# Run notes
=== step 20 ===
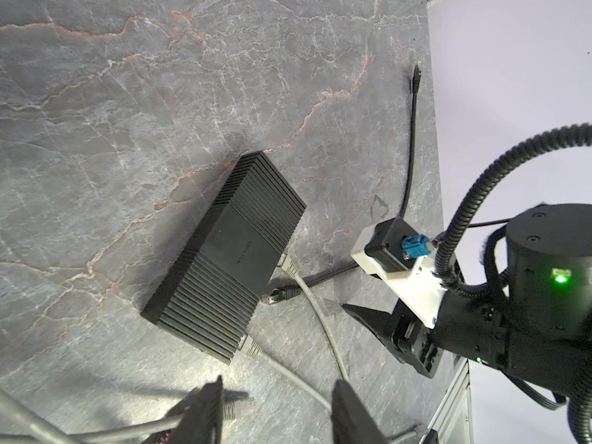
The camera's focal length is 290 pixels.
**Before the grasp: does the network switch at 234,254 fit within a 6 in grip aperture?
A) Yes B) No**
A) Yes

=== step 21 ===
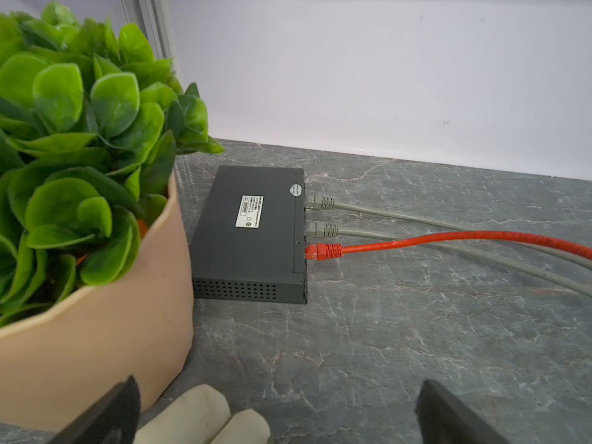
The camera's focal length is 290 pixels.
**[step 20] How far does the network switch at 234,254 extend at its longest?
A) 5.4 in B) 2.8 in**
A) 5.4 in

